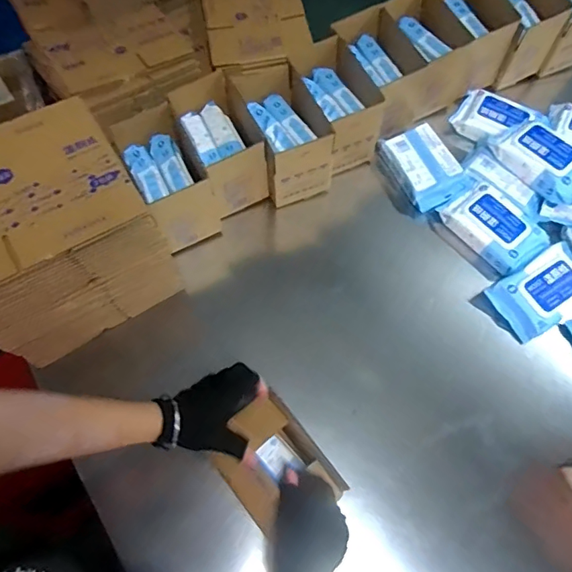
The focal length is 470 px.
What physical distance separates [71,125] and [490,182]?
0.698 m

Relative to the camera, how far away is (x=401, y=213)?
2.900 feet

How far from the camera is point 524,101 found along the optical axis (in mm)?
1072

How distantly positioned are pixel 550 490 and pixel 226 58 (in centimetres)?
97.6

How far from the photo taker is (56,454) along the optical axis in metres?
0.454

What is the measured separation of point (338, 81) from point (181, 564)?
846mm

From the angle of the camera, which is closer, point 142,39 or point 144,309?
point 144,309

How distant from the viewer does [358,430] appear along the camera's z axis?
703mm

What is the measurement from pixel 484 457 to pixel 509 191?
18.55 inches

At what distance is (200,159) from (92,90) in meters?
0.286

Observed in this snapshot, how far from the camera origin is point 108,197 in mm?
562

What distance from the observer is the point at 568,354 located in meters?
0.765

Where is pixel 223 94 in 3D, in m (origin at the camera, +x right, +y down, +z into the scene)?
(-0.109, -0.330, 0.812)

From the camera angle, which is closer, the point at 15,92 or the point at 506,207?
the point at 506,207

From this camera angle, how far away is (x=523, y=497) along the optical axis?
71.9 cm

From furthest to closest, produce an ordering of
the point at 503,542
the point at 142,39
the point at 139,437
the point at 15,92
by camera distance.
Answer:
1. the point at 15,92
2. the point at 142,39
3. the point at 503,542
4. the point at 139,437

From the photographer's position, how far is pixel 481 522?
655 mm

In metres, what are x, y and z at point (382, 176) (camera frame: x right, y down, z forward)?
(0.186, -0.211, 0.908)

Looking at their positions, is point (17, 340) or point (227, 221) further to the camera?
point (227, 221)

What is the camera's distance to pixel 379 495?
68.0 centimetres

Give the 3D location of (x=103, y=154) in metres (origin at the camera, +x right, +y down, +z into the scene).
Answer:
(-0.228, -0.163, 0.584)

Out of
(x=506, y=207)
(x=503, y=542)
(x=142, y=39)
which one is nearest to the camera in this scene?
(x=503, y=542)

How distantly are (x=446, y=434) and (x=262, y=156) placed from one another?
51.1cm
